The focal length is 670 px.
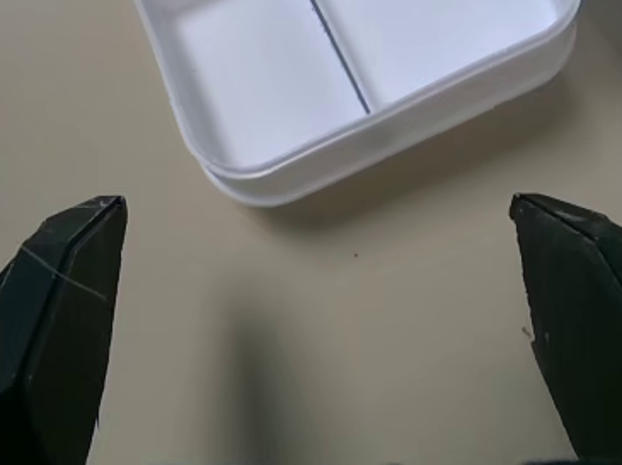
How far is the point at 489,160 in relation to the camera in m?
0.16

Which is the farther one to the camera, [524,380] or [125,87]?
[125,87]

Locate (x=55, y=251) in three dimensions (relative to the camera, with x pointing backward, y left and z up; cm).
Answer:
(-9.3, 3.6, -0.3)

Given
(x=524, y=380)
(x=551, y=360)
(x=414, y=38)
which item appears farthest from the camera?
(x=414, y=38)

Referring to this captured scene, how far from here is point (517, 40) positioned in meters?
0.16

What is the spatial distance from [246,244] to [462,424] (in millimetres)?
62

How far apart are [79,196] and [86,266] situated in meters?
0.08

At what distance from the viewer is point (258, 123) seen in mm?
168

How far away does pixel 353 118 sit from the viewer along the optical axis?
16.3 centimetres

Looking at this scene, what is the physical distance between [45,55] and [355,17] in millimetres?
90

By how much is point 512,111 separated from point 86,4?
0.12m

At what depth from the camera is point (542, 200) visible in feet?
0.38

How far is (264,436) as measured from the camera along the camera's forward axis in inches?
5.82

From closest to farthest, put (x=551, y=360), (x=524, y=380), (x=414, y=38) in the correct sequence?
(x=551, y=360)
(x=524, y=380)
(x=414, y=38)

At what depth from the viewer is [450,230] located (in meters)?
0.16

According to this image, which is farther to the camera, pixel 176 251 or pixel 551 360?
pixel 176 251

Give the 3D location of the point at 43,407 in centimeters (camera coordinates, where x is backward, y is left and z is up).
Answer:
(-8.0, 3.2, -2.1)

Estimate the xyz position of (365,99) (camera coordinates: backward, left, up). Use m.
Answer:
(-0.164, -0.013, 0.033)

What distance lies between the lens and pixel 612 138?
0.518 feet

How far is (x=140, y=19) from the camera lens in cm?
18.6

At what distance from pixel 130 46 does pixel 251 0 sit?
0.121 ft

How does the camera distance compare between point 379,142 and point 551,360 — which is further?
point 379,142

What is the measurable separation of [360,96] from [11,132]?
9.7 centimetres
